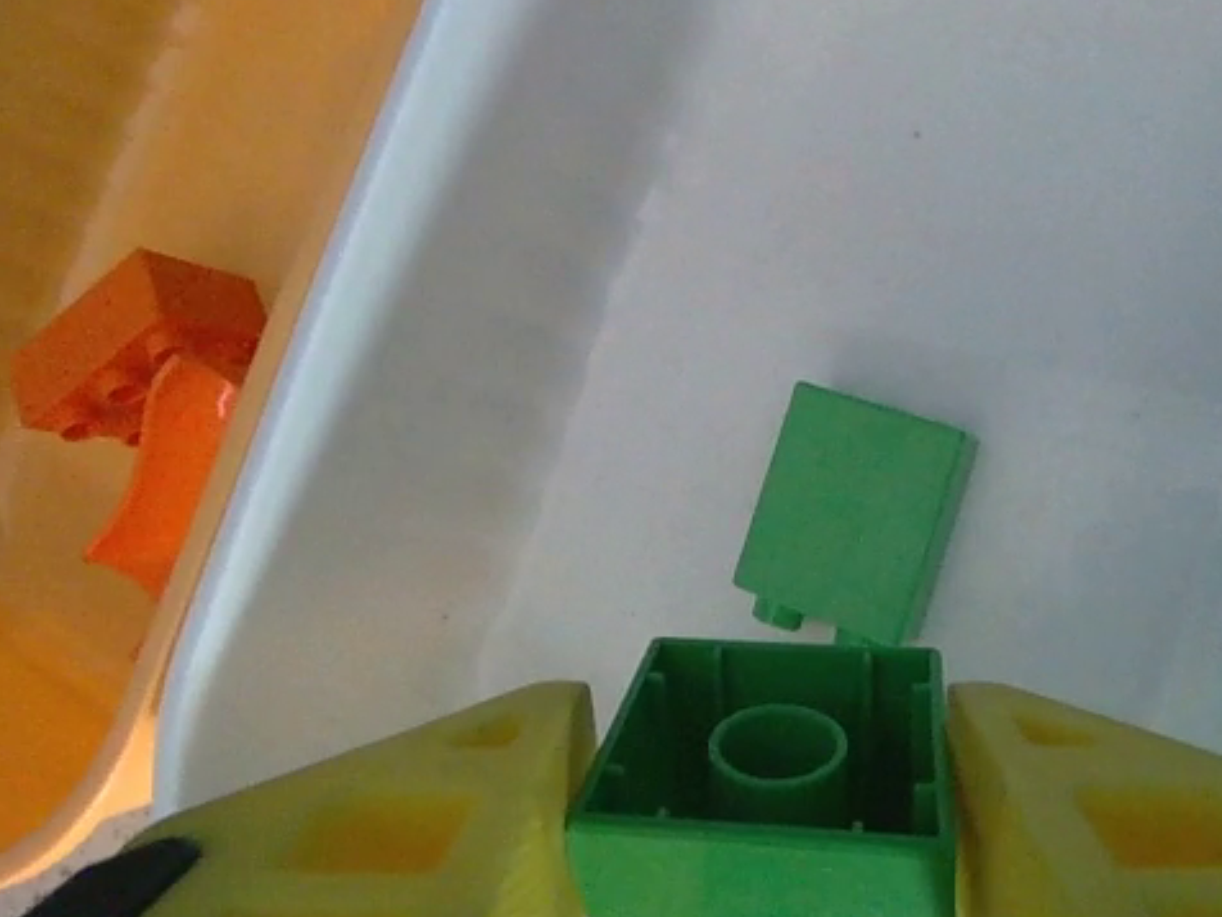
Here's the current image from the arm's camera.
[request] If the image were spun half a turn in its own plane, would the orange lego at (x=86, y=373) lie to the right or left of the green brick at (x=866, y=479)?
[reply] Right
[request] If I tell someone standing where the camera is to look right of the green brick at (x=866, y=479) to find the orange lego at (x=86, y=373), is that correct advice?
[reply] No
